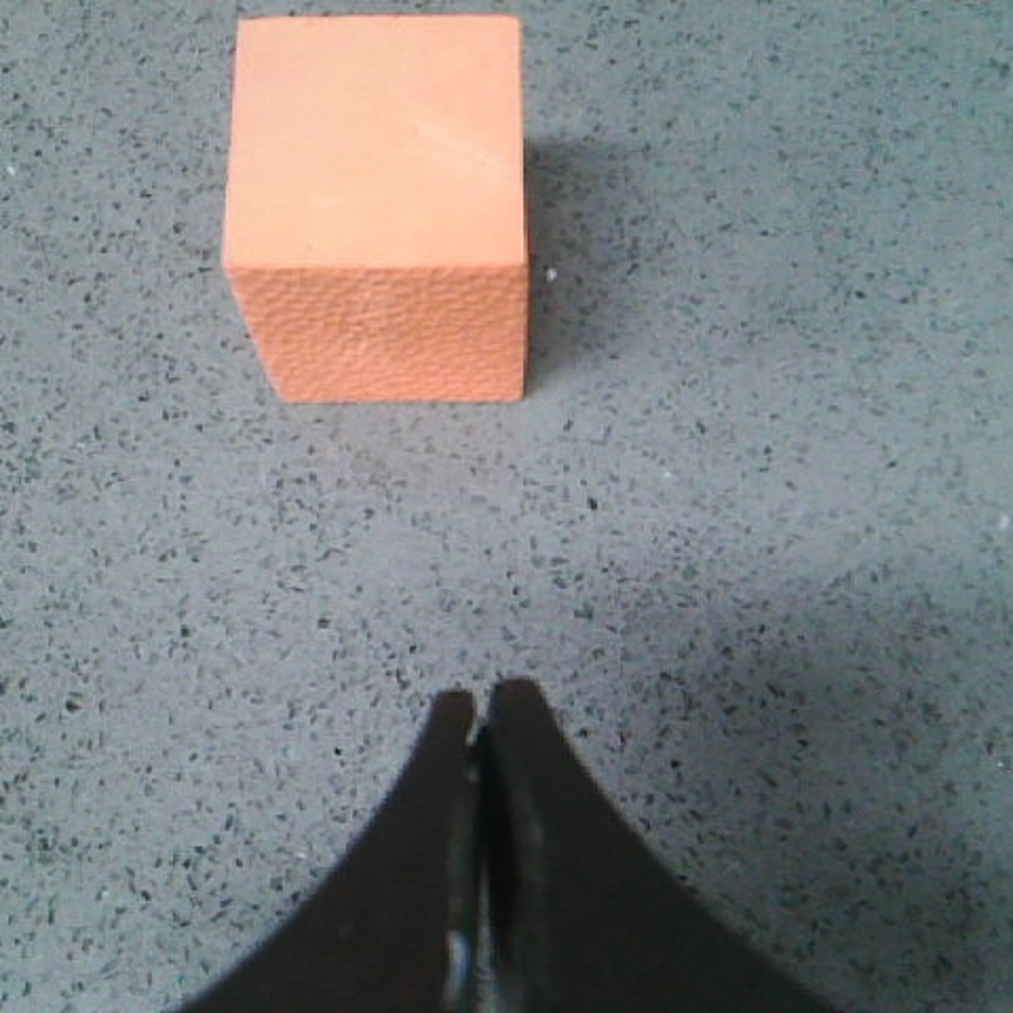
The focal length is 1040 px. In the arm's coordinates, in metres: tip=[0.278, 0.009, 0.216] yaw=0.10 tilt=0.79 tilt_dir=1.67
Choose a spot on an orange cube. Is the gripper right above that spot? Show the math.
Orange cube: pixel (374, 233)
Going straight down, the gripper lands at: (510, 856)
Offset right in the picture ~ -0.023 m
Offset up in the picture ~ 0.109 m
Picture right, in the arm's axes = (cos(yaw), sin(yaw)) = (cos(0.10), sin(0.10)) = (0.995, 0.100)
Picture up, in the arm's axes = (-sin(yaw), cos(yaw)) = (-0.100, 0.995)
Move = offset right * picture right + offset up * picture up = -0.023 * (0.995, 0.100) + 0.109 * (-0.100, 0.995) = (-0.034, 0.106) m
New position = tip + move = (0.278, 0.009) + (-0.034, 0.106) = (0.244, 0.115) m
Length of the move = sqrt((-0.034)**2 + 0.106**2) = 0.111 m
Lined up (within 0.02 m)? 0.111 >= 0.02, so no
